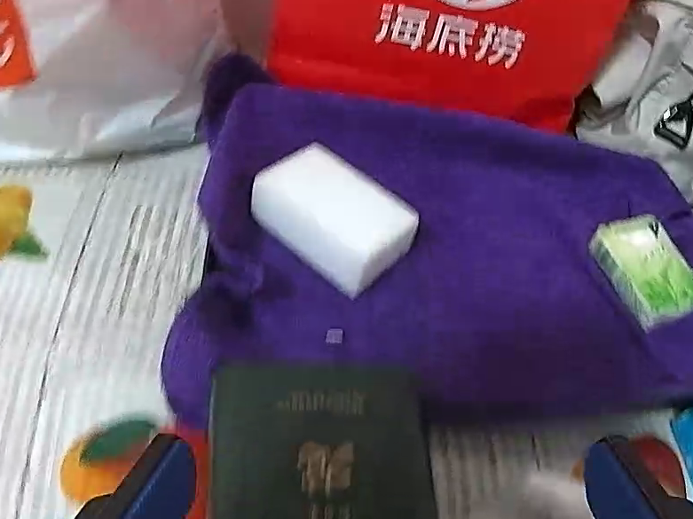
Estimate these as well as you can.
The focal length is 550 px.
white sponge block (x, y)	x=335, y=215
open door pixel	Not visible.
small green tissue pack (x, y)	x=650, y=274
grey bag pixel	x=668, y=86
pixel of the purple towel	x=491, y=299
